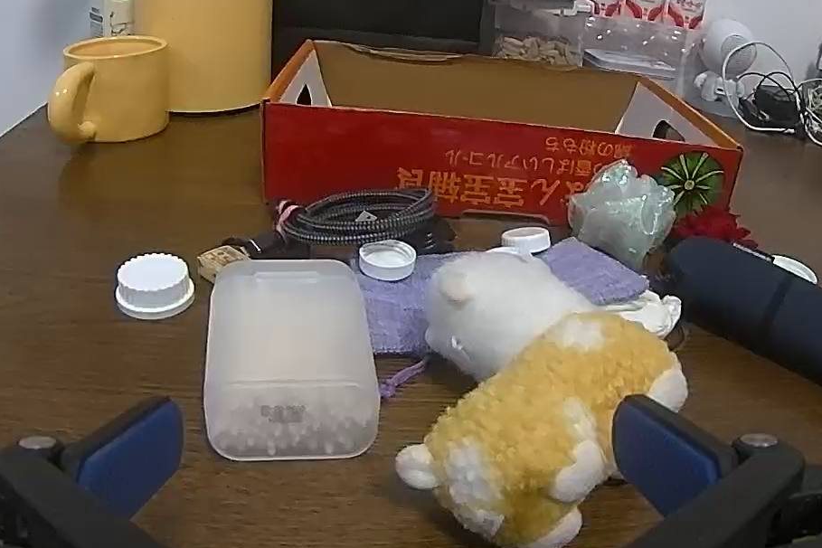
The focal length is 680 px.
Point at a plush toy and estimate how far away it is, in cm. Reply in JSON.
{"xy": [521, 449], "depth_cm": 19.1}
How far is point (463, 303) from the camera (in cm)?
26.3
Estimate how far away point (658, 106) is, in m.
0.572
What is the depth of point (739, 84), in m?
0.847
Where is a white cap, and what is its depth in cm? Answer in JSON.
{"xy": [155, 286], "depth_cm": 31.3}
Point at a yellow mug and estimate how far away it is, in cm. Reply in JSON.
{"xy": [109, 94], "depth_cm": 51.9}
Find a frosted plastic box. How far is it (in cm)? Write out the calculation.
Location: (290, 383)
Edges: (206, 360), (373, 360)
Size in the image = 373 - 206 = 167 px
Physical size ≈ 6.2 cm
Distance = focal length * physical size / size in the image = 680 * 6.2 / 167 = 25.2 cm
